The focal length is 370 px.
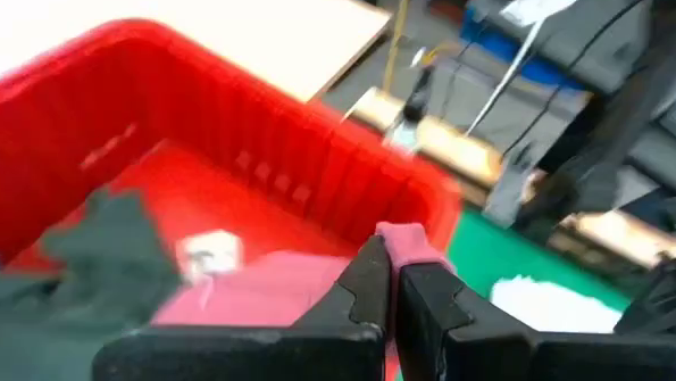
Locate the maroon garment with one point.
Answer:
(407, 243)

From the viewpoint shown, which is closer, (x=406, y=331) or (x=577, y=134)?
(x=406, y=331)

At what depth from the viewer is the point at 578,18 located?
2.558ft

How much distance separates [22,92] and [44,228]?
6.66 inches

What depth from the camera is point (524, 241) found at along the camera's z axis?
60.4cm

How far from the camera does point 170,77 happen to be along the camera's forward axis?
0.442m

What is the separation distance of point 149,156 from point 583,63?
2.708 feet

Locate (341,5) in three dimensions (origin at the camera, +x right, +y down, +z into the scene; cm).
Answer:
(0.9, -47.1, 93.2)

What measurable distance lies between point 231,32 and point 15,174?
542mm

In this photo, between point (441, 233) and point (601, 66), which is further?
point (601, 66)

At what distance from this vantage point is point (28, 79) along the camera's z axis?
0.343 metres

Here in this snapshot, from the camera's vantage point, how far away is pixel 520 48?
0.780m

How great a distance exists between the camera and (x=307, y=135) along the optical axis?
0.398 meters

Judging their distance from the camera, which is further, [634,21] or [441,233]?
[634,21]

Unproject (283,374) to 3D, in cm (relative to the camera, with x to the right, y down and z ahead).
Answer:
(-0.5, 1.8, 3.6)

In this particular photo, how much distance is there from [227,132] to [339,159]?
0.527 feet

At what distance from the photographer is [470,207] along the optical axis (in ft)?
2.063

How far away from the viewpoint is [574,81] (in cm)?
75.8
